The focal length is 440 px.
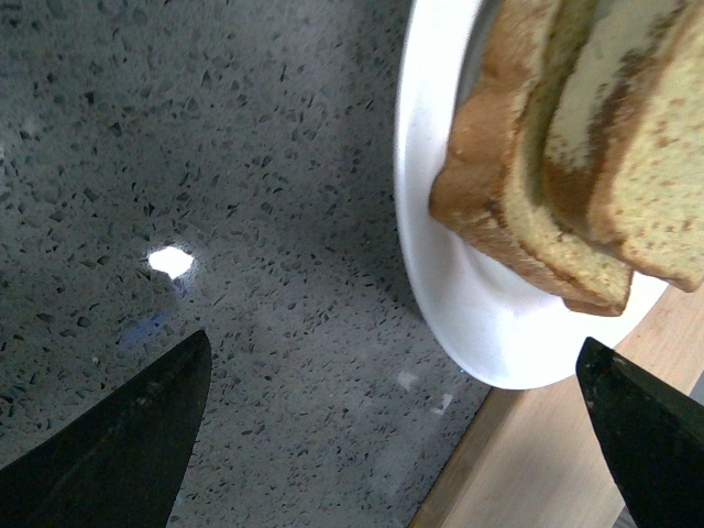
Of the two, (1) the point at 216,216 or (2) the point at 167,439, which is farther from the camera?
(1) the point at 216,216

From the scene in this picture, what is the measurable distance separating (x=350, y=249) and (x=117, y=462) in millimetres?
87

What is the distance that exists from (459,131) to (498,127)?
0.01 metres

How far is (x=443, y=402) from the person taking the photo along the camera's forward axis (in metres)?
0.19

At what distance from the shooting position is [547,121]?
0.11 meters

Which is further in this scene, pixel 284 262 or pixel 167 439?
pixel 284 262

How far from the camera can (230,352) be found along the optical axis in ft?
0.41

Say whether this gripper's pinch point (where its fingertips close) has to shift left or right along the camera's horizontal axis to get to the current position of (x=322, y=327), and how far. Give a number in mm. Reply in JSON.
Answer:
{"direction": "left", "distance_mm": 19}

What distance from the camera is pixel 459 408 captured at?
0.20 m

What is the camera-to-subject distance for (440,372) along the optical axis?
0.592ft

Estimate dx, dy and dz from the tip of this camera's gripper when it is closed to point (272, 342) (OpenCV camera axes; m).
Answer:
(-0.034, 0.003, 0.029)

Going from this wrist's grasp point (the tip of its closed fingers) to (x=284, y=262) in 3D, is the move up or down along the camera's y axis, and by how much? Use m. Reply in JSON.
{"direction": "up", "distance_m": 0.021}

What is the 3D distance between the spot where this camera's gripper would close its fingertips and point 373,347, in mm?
55

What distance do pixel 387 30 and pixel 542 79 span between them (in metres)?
0.04

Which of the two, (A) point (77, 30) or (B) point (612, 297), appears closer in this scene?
(A) point (77, 30)

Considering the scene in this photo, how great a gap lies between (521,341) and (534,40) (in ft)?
0.33

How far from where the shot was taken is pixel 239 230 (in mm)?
114

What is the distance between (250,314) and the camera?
124 millimetres

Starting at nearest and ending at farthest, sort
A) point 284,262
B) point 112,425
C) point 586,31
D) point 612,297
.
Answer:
point 112,425 < point 586,31 < point 284,262 < point 612,297

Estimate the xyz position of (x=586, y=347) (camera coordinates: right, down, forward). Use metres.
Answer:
(0.054, 0.018, 0.100)

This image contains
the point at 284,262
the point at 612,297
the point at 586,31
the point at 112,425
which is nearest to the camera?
the point at 112,425

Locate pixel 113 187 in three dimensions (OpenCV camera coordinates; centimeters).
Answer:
(-5.2, -1.8, 9.5)

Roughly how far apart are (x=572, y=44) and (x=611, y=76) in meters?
0.02

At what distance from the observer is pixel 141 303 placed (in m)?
0.11

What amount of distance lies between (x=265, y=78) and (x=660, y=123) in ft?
0.29

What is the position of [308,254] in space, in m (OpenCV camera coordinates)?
(-0.012, -0.005, 0.129)

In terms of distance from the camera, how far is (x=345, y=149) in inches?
4.90
